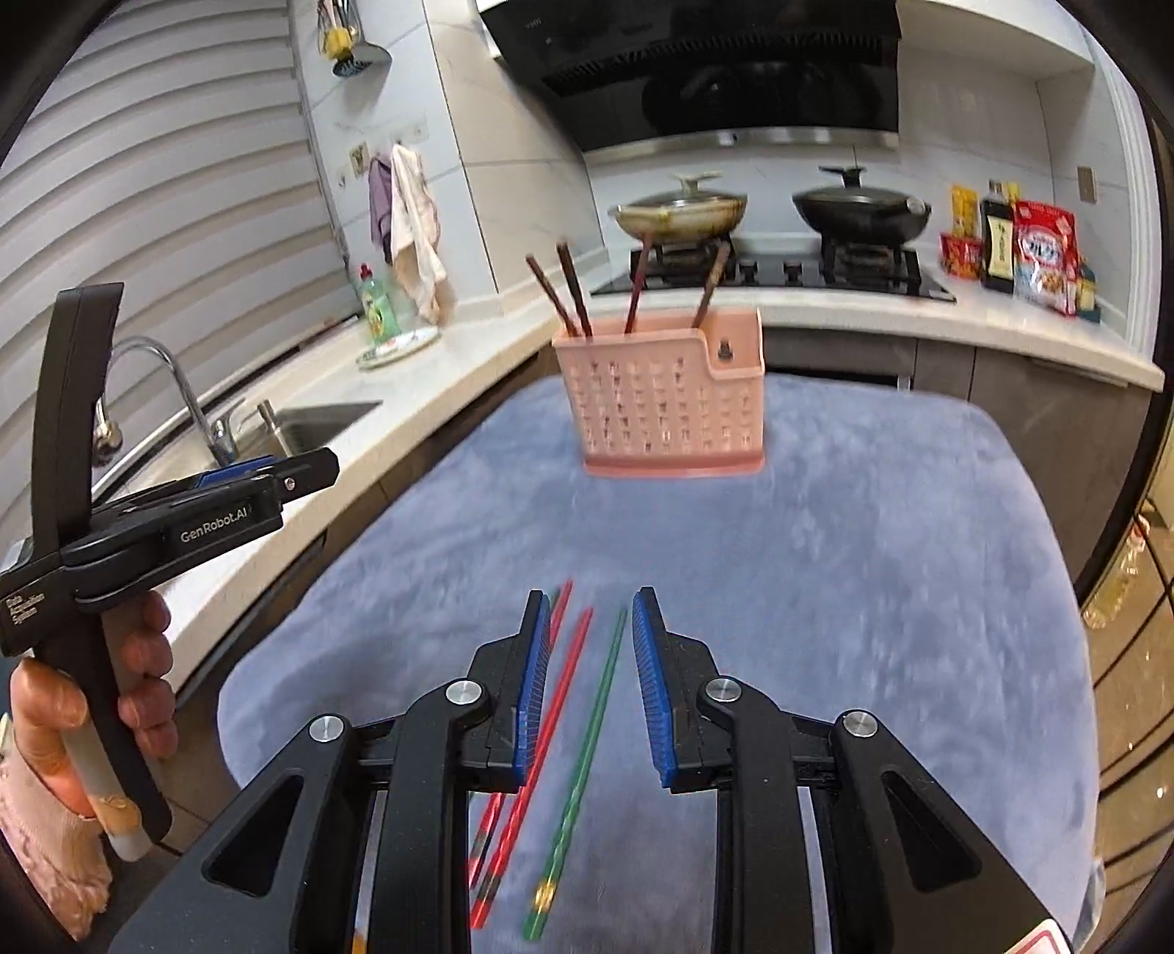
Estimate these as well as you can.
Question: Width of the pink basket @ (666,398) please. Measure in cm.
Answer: 17.8 centimeters.

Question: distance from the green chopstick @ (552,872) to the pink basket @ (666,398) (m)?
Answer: 0.368 meters.

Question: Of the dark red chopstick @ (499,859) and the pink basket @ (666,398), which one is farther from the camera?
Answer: The pink basket.

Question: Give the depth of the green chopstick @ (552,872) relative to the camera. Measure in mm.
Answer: 178 millimeters.

